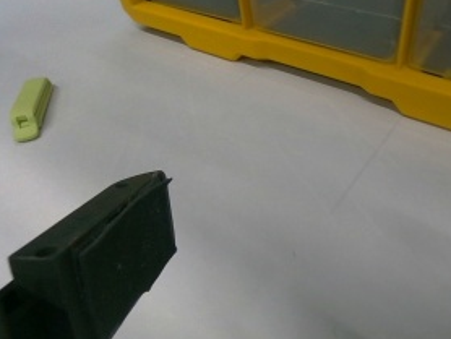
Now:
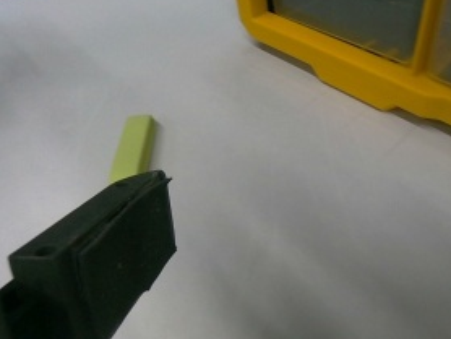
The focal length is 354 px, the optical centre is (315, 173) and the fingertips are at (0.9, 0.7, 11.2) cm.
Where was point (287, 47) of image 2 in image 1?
[162, 25]
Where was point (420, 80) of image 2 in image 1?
[250, 31]
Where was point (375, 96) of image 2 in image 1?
[225, 50]
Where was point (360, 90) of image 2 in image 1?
[215, 47]
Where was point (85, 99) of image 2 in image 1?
out of view
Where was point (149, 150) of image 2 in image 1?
[44, 102]
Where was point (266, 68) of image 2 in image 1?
[148, 44]
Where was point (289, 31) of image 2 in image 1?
[164, 13]
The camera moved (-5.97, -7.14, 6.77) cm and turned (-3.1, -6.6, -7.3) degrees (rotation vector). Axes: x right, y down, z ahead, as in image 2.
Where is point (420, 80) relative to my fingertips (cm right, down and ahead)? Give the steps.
Match in image 1: (250, 31)
Lens distortion: small
Corrected for the turn = (250, 31) rotated by (3.1, 6.6, 7.3) degrees = (310, 5)
Shift in x = 310 - 420 = -110 px
Pixels from centre = 310 - 315 = -5 px
Depth = (focal length × move right - pixels from centre × move ahead) / shift = (354 × (-5.97) - (-5) × 6.77) / (-110) = (-2113.38 - (-33.85)) / (-110) = -2079.53 / (-110) = 18.9 cm
Right of the camera = (x - centre x) × depth / focal length = (420 - 315) × 18.9 / 354 = 5.6 cm
Down from the camera = (y - centre y) × depth / focal length = (80 - 173) × 18.9 / 354 = -5.0 cm
From the fingertips = (right, down, depth) - fingertips = (5.6, -5.0, 18.9) - (0.9, 0.7, 11.2) = (4.7, -5.7, 7.7) cm
Would the fingertips close on that exact spot? no
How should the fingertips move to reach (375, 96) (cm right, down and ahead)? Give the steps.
Match in image 1: (225, 50)
Lens distortion: small
Corrected for the turn = (225, 50) rotated by (3.1, 6.6, 7.3) degrees = (283, 23)
Shift in x = 283 - 375 = -92 px
Pixels from centre = 283 - 315 = -32 px
Depth = (focal length × move right - pixels from centre × move ahead) / shift = (354 × (-5.97) - (-32) × 6.77) / (-92) = (-2113.38 - (-216.64)) / (-92) = -1896.74 / (-92) = 20.6 cm
Right of the camera = (x - centre x) × depth / focal length = (375 - 315) × 20.6 / 354 = 3.5 cm
Down from the camera = (y - centre y) × depth / focal length = (96 - 173) × 20.6 / 354 = -4.5 cm
From the fingertips = (right, down, depth) - fingertips = (3.5, -4.5, 20.6) - (0.9, 0.7, 11.2) = (2.6, -5.2, 9.4) cm
Would the fingertips close on that exact spot? no
